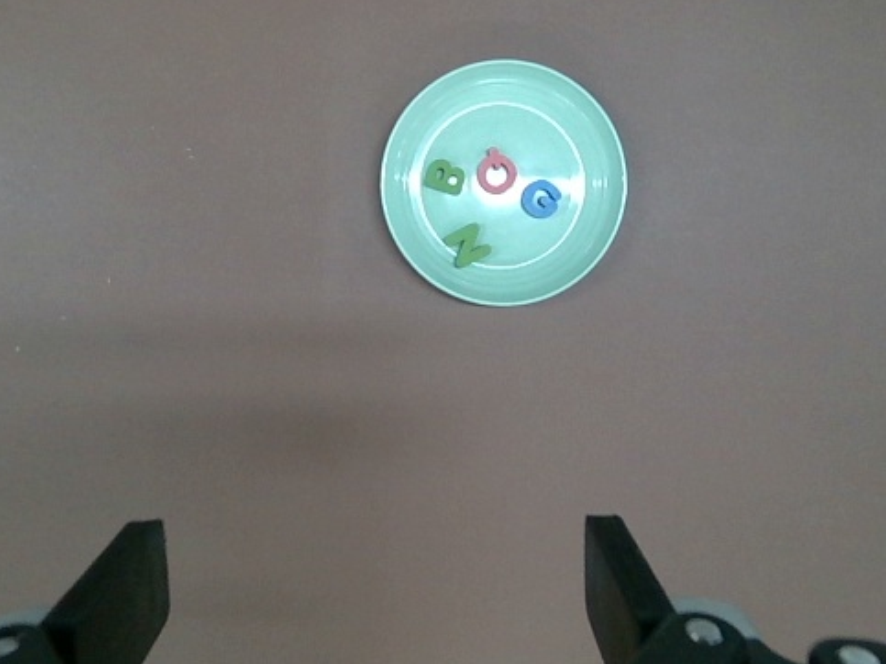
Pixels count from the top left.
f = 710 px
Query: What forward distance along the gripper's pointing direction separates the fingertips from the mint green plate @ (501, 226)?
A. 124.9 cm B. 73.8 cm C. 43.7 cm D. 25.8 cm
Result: C.
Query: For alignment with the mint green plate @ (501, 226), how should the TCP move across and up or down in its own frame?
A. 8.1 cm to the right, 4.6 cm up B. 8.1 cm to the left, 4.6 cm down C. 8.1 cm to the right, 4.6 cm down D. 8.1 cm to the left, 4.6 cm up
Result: A.
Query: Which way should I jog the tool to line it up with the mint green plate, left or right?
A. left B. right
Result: B.
